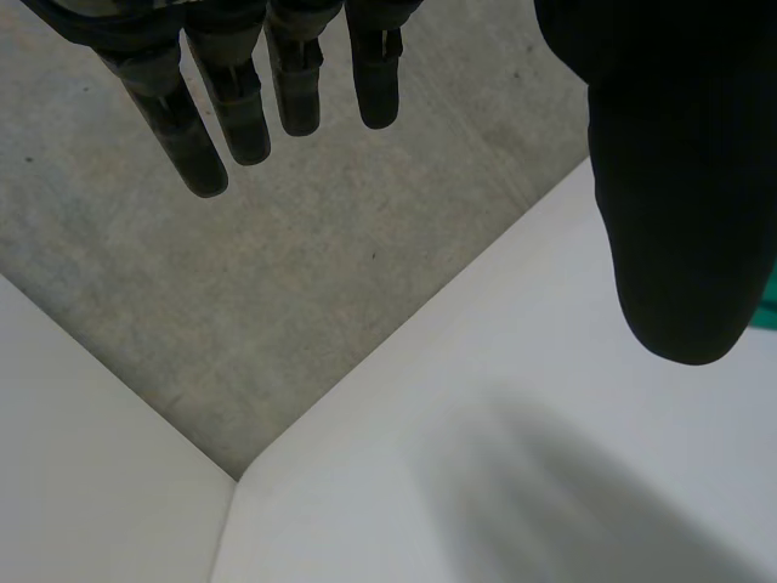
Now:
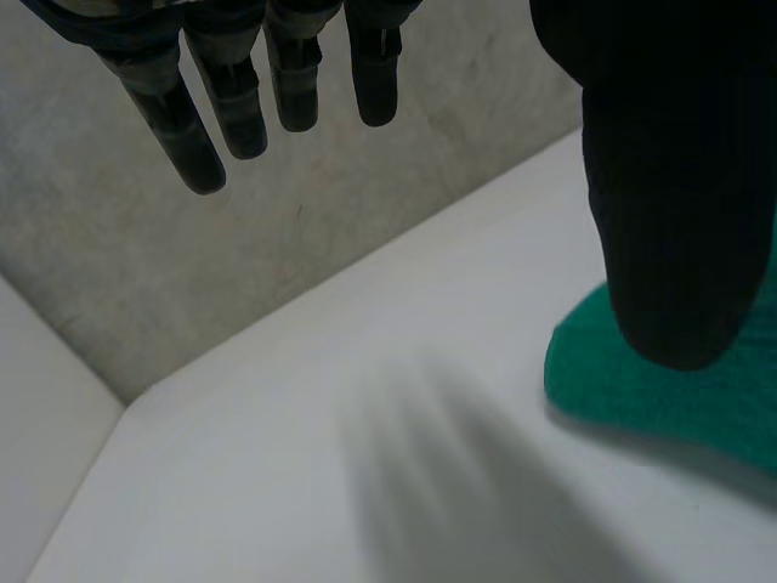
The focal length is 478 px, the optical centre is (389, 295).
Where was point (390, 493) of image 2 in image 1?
[591, 506]
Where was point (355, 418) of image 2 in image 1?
[508, 437]
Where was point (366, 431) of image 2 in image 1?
[528, 448]
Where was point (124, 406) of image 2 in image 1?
[236, 479]
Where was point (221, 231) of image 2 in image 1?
[302, 287]
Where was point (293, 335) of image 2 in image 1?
[397, 375]
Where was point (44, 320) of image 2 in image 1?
[149, 405]
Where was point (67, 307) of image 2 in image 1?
[169, 389]
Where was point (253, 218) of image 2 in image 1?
[330, 268]
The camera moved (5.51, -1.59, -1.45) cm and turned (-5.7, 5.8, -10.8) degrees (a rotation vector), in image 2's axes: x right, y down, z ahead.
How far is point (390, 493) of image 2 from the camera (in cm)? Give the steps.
In image 1: (591, 506)
Lens distortion: small
Corrected for the turn = (591, 506) rotated by (5.7, -5.8, 10.8) degrees = (494, 473)
Disparity in x = 494 − 390 = 104 px
Pixels from centre = 494 − 389 = 105 px
Depth = (focal length × move right − pixels from centre × move ahead) ÷ disparity = (478 × 5.51 − 105 × (-1.45)) ÷ 104 = (2633.78 − (-152.25)) ÷ 104 = 2786.03 ÷ 104 = 26.8 cm
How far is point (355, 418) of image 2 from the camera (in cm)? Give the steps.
In image 1: (508, 437)
Lens distortion: small
Corrected for the turn = (508, 437) rotated by (5.7, -5.8, 10.8) degrees = (433, 399)
Disparity in x = 433 − 355 = 78 px
Pixels from centre = 433 − 389 = 44 px
Depth = (focal length × move right − pixels from centre × move ahead) ÷ disparity = (478 × 5.51 − 44 × (-1.45)) ÷ 78 = (2633.78 − (-63.8)) ÷ 78 = 2697.58 ÷ 78 = 34.6 cm
